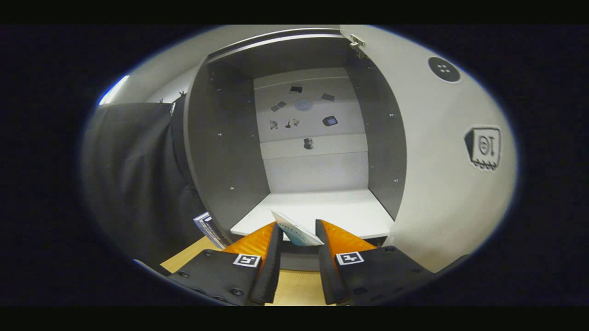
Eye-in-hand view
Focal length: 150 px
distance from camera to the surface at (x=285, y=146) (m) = 0.558
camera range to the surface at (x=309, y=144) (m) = 0.540
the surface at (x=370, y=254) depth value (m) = 0.068
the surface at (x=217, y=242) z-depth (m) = 0.431
